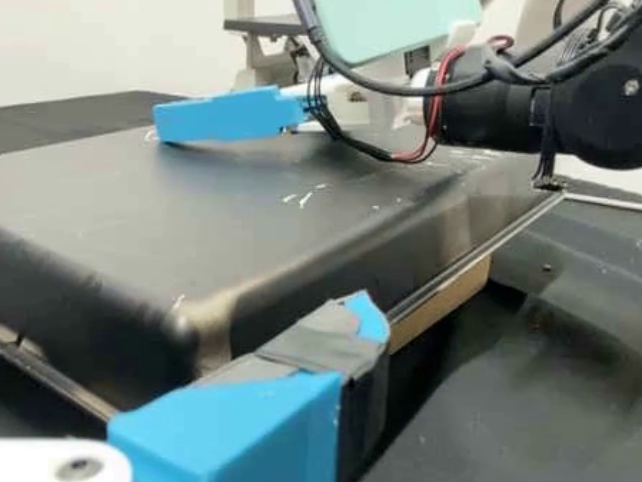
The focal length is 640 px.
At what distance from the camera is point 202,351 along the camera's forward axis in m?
0.204

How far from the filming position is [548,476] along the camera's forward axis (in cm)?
30.2

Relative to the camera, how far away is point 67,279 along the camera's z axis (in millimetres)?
235

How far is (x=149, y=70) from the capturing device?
113.0cm

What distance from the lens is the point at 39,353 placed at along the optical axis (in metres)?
0.253
